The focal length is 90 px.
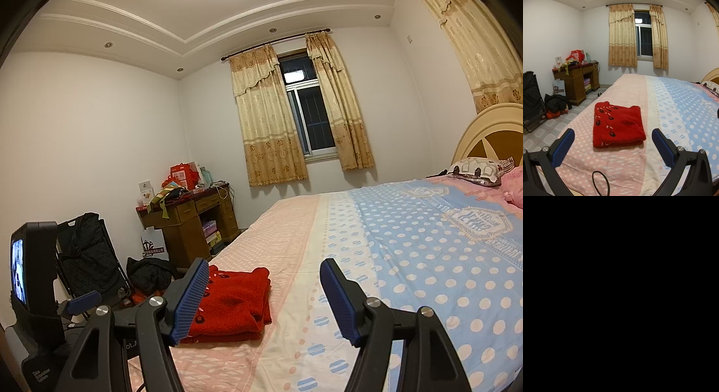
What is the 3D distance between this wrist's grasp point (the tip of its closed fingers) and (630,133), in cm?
20.9

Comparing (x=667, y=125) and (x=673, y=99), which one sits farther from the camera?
(x=673, y=99)

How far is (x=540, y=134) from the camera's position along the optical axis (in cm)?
89.8

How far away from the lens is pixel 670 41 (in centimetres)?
182.1

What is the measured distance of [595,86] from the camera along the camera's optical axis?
242.9 cm

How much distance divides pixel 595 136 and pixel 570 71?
5.172 ft

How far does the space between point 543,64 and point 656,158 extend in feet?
6.791

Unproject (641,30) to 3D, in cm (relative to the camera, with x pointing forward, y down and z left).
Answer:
(194.2, -182.3, -61.0)

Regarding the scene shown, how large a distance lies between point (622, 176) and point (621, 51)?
2.443m

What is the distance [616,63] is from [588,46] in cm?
101.9

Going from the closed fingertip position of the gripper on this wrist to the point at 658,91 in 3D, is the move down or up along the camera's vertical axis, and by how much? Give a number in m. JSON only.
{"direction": "up", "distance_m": 0.106}

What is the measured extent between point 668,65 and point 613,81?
1.606 meters

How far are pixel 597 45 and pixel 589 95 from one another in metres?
1.455

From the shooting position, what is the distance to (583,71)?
181.3 centimetres

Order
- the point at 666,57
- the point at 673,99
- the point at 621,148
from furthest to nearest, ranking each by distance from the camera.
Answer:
the point at 666,57 → the point at 673,99 → the point at 621,148

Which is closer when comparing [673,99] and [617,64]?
[673,99]

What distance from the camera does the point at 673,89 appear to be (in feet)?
3.014

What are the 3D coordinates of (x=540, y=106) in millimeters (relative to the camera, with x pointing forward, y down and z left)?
(1085, 112, 1319)

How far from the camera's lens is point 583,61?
2.138 metres

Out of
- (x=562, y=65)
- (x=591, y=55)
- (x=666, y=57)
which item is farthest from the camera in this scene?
(x=591, y=55)

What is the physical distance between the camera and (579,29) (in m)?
2.001

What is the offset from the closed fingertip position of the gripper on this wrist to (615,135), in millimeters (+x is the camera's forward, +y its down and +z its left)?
(172, 88, 6)

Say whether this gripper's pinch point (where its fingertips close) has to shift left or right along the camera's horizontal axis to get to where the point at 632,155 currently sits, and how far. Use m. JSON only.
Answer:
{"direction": "right", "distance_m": 0.054}

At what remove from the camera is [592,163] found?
0.224 meters

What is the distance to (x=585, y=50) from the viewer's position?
7.781ft

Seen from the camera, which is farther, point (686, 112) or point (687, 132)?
point (686, 112)

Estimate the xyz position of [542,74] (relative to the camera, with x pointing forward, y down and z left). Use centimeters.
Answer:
(125.0, -47.6, 148.1)
